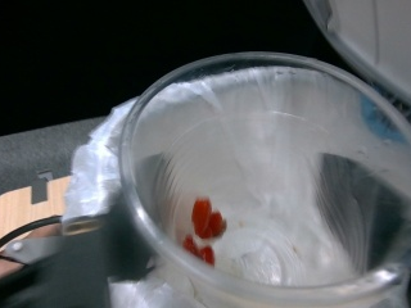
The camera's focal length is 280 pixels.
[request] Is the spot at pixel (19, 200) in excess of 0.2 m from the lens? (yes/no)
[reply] yes
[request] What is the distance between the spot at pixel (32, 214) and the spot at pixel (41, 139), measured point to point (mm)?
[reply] approx. 1081 mm
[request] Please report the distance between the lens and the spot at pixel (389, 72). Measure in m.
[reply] approx. 0.183 m
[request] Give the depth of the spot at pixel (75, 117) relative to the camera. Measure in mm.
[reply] approx. 1082 mm
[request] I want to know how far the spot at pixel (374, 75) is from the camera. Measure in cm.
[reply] approx. 19.5 cm
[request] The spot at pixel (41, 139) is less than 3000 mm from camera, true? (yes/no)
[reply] yes
